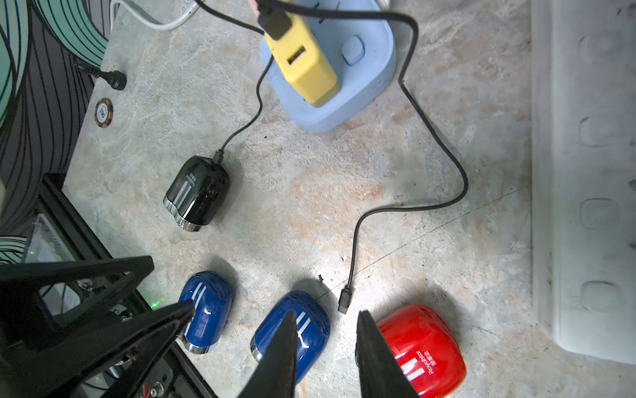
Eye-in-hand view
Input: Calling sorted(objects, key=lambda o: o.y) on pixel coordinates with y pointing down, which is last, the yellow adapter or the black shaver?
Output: the black shaver
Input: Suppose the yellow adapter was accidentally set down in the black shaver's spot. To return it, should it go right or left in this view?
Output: right
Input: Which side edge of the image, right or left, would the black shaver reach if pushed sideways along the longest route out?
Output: right
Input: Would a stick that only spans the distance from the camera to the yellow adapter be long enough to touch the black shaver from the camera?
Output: no
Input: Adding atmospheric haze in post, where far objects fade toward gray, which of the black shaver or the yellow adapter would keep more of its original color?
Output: the yellow adapter
